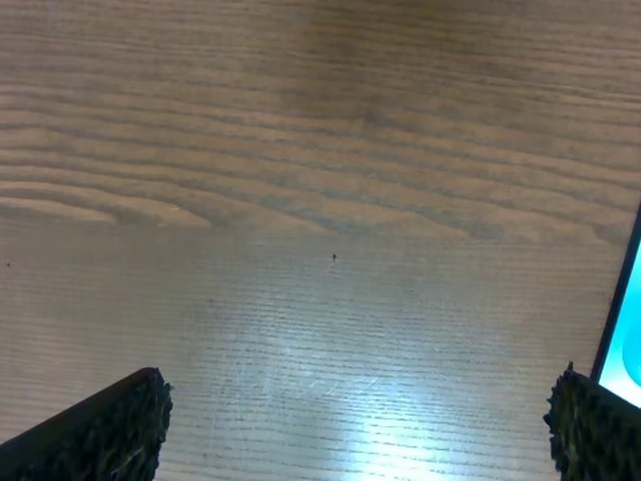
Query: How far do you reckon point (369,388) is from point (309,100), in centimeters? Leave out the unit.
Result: 18.5
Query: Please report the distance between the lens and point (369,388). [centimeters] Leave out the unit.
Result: 27.9
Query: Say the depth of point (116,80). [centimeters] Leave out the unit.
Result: 27.6
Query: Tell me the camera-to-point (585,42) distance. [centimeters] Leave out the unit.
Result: 24.6
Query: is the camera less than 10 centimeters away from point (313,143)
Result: no
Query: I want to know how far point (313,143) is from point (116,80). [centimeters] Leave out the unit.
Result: 12.5
